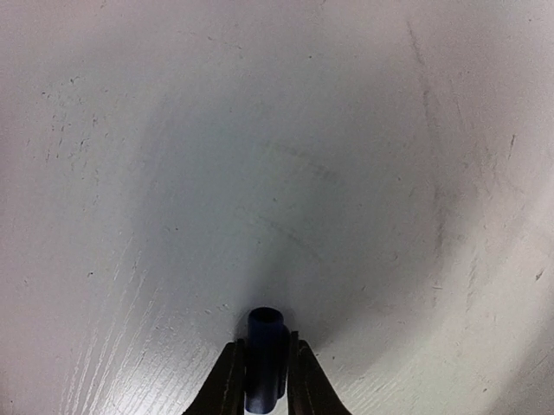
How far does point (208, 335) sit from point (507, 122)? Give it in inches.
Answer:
about 5.1 in
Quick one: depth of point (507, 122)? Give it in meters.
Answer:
about 0.077 m
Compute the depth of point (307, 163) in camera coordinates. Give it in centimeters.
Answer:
about 8.2 cm
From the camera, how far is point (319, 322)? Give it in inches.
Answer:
about 3.6 in
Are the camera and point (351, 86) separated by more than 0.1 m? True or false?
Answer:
false
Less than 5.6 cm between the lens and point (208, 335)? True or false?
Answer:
false
